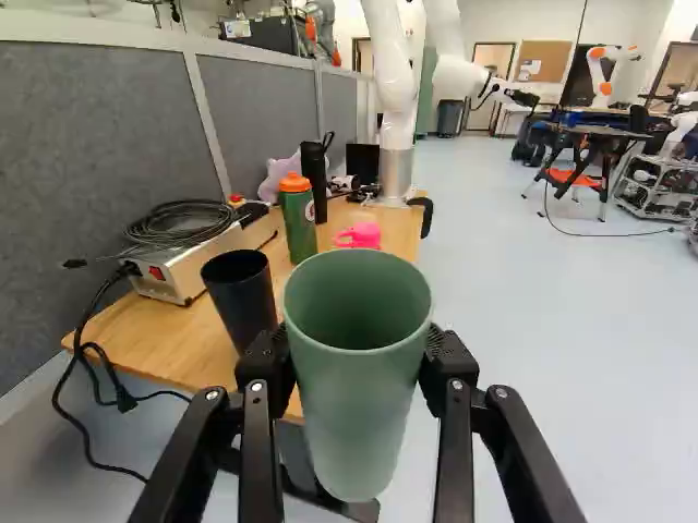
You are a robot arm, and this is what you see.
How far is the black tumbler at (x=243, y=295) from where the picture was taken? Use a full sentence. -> The range from the camera to the black tumbler at (x=243, y=295) is 33.6 centimeters.
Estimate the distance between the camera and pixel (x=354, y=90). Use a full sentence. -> The distance between the lens and pixel (x=354, y=90) is 195.7 centimeters.
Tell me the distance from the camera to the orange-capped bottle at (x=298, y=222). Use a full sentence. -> Along the camera's viewing axis, the orange-capped bottle at (x=298, y=222) is 59.7 centimeters out.
